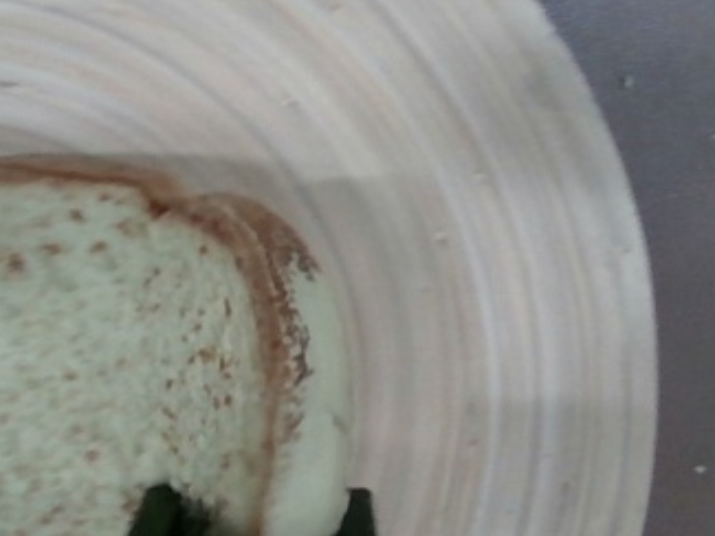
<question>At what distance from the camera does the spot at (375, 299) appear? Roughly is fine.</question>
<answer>Its depth is about 19 centimeters.</answer>
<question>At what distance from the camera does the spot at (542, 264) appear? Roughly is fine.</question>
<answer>Its depth is about 18 centimeters.</answer>
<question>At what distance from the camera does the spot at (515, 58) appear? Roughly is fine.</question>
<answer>Its depth is about 17 centimeters.</answer>
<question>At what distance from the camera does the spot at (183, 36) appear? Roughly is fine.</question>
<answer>Its depth is about 17 centimeters.</answer>
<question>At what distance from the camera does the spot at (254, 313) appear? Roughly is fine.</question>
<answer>Its depth is about 14 centimeters.</answer>
